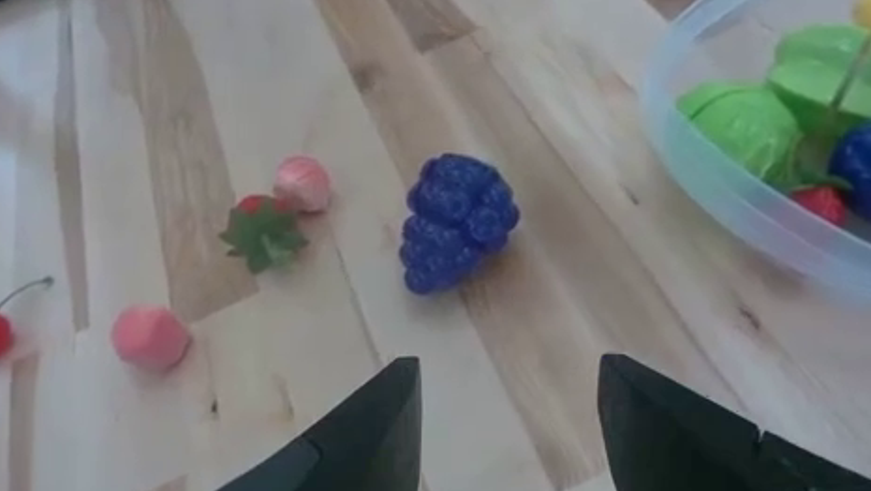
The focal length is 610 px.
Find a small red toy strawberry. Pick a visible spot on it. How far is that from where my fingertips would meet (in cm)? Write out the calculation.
Where the fingertips would meet: pixel (511, 377), depth ≈ 10.9 cm
Small red toy strawberry: pixel (261, 233), depth ≈ 29.0 cm
Ahead = object depth - fingertip depth = 29.0 - 10.9 = 18.1 cm
Right of the fingertips ≈ -10.2 cm
Down from the fingertips ≈ -3.8 cm
Distance = sqrt(ahead^2 + right^2 + down^2) = sqrt(18.1^2 + (-10.2)^2 + (-3.8)^2) = 21.1 cm
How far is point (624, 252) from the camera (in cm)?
27.4
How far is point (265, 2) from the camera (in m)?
0.43
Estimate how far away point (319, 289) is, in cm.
29.6
